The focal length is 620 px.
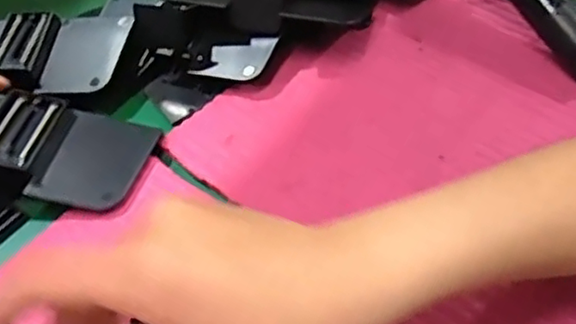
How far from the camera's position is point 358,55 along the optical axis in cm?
49.6

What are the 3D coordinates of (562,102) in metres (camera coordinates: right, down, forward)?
(0.207, -0.044, 0.440)

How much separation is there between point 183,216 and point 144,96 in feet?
0.93

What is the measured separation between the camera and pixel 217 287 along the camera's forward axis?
221 mm

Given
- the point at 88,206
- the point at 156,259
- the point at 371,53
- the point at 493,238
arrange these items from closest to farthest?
1. the point at 156,259
2. the point at 493,238
3. the point at 88,206
4. the point at 371,53

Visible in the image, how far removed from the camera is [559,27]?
44.3cm

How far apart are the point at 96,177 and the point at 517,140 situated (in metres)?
0.29

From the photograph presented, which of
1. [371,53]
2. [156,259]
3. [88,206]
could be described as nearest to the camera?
[156,259]

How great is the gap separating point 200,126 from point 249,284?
0.841 feet

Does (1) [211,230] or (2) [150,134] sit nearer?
(1) [211,230]

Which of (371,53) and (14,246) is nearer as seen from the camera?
(14,246)

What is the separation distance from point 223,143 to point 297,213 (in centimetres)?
8.2

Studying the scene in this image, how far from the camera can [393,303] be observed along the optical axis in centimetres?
24.0

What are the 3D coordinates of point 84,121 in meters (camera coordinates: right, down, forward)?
(-0.138, -0.029, 0.453)

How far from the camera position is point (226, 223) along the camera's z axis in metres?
0.24

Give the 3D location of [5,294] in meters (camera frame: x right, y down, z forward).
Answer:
(-0.162, 0.076, 0.399)

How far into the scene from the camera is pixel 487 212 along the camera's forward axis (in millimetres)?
269

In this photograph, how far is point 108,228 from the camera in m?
0.42

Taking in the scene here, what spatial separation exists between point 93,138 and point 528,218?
0.30 metres

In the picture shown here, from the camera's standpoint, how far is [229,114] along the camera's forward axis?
1.542 feet

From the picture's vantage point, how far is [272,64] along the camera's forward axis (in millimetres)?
493

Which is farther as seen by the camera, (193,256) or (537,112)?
(537,112)

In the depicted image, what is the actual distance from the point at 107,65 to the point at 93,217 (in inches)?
4.83
